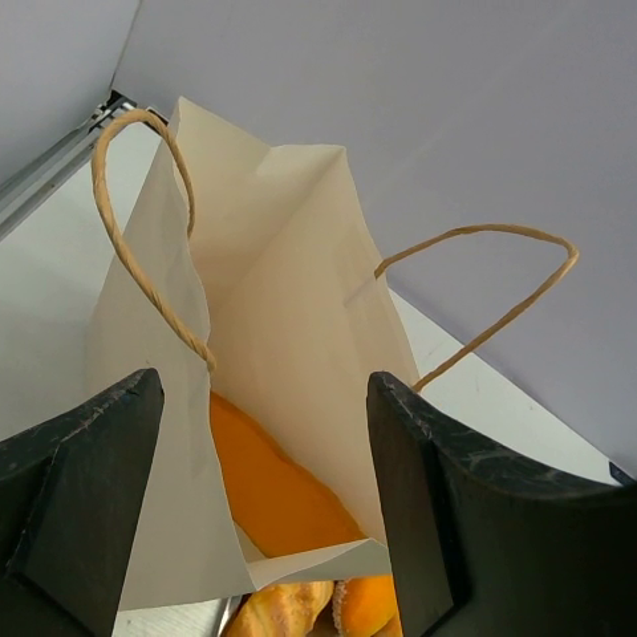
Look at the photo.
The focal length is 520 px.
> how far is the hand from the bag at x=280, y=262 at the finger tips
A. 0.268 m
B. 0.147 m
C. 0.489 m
A.
